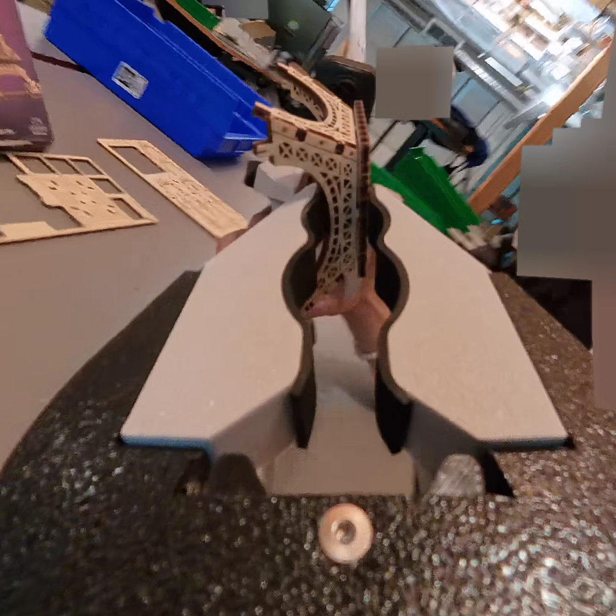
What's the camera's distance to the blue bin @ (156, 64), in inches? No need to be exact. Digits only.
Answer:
21
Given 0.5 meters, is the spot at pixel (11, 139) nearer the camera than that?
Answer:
Yes
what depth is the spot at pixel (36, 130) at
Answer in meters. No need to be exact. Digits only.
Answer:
0.34
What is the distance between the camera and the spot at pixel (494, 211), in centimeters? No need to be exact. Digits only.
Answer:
422
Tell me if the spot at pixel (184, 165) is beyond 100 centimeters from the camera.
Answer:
No
